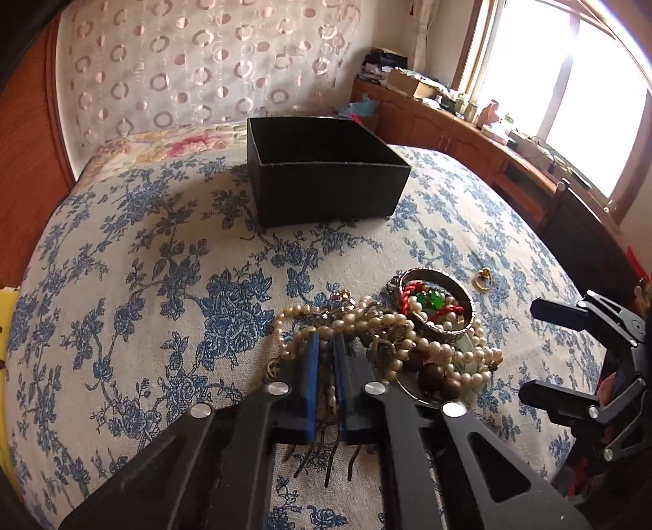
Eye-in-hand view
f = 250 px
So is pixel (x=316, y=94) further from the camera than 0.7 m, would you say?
yep
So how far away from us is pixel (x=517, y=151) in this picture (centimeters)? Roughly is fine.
108 cm
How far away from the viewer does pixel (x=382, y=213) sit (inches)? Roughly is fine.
9 in
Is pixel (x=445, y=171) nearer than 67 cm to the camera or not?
yep
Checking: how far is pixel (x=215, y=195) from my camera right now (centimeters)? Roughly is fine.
22 cm
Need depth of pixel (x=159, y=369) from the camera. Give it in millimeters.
114 mm
